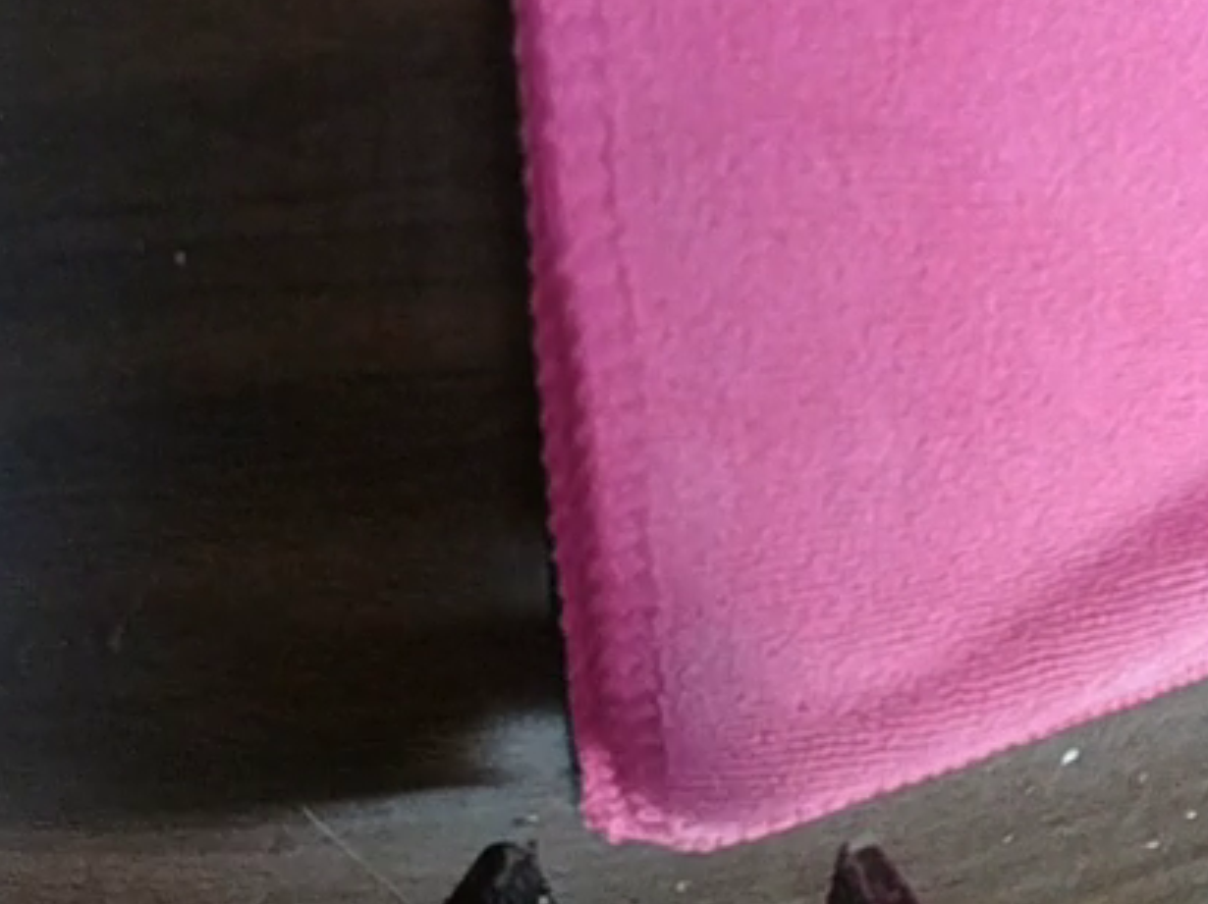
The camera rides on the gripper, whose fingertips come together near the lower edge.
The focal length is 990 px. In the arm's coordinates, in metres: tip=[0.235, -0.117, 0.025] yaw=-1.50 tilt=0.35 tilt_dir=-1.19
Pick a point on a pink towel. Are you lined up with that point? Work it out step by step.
Pink towel: pixel (1053, 42)
Going straight down, the gripper lands at: (633, 792)
Gap right in the image ≈ 0.048 m
Gap up in the image ≈ 0.083 m
Image right, in the arm's axes = (cos(yaw), sin(yaw)) = (cos(-1.50), sin(-1.50)) = (0.071, -0.997)
Image up, in the arm's axes = (-sin(yaw), cos(yaw)) = (0.997, 0.071)
Move = gap right × image right + gap up × image up = 0.048 × (0.071, -0.997) + 0.083 × (0.997, 0.071) = (0.086, -0.042) m
New position = tip + move = (0.235, -0.117) + (0.086, -0.042) = (0.321, -0.159) m
Length of the move = √(0.086² + (-0.042)²) = 0.096 m
Lined up (within 0.02 m)? 0.096 ≥ 0.02, so no
